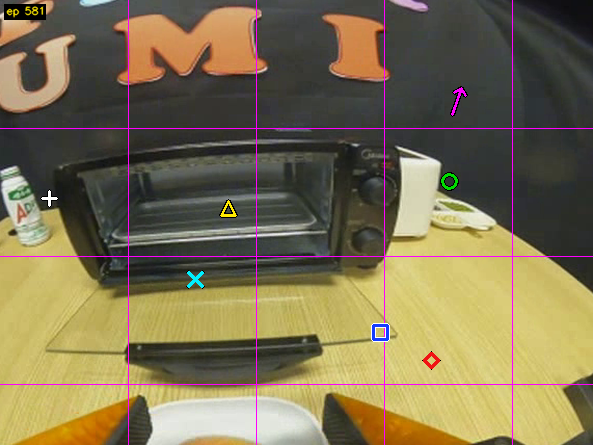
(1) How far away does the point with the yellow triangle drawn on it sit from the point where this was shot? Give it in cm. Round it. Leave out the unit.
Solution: 47
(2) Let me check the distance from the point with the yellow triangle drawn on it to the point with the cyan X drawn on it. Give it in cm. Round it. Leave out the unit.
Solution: 14
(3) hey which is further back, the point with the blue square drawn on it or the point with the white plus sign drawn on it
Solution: point with the white plus sign drawn on it
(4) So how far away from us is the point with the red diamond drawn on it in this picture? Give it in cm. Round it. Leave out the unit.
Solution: 27
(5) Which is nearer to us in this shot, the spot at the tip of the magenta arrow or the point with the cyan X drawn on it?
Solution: point with the cyan X drawn on it
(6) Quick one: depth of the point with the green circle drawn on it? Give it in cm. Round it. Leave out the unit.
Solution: 104
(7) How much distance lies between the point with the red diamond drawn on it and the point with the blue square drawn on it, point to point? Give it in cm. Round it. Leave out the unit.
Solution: 6
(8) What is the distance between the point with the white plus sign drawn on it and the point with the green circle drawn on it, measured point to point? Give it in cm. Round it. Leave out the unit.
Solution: 131
